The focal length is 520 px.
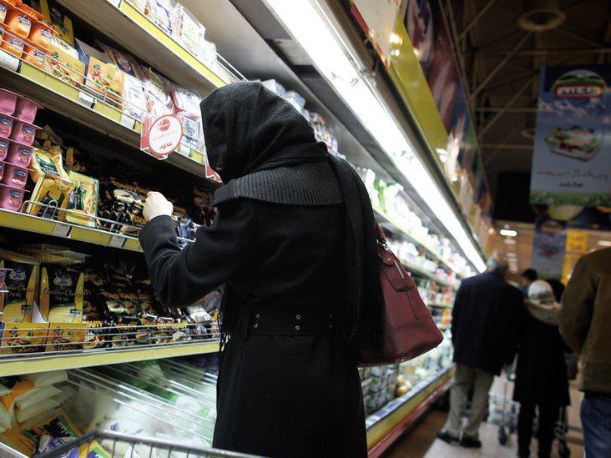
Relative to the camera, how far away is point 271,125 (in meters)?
1.39

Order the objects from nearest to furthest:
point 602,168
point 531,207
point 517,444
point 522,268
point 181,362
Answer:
point 181,362 < point 517,444 < point 602,168 < point 531,207 < point 522,268

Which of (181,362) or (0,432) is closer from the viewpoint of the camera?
(0,432)

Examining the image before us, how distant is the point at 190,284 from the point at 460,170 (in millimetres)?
5156

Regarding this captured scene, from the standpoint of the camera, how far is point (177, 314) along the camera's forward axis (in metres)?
2.09

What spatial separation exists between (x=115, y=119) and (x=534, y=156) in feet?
21.2

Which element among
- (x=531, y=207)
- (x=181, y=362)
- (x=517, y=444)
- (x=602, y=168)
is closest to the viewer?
(x=181, y=362)

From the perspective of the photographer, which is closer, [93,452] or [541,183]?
[93,452]

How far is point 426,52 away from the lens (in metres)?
3.78

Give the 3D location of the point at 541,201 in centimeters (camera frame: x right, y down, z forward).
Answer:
(300, -35, 691)

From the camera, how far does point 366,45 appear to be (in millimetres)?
2533

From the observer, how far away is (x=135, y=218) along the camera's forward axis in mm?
1787

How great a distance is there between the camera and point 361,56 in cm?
240

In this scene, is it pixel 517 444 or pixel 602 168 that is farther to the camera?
pixel 602 168

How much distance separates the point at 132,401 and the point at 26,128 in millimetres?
1063

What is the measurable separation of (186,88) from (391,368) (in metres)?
3.27

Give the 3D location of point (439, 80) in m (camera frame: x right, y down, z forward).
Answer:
(1.08, -1.20, 4.32)

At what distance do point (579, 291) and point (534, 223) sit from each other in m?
11.9

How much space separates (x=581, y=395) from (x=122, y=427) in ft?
31.9

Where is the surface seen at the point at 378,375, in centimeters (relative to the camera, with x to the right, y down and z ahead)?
(58, 118, 424)

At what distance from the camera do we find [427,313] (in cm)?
158

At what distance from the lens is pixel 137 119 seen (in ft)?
5.45

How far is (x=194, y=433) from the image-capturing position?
1.82m
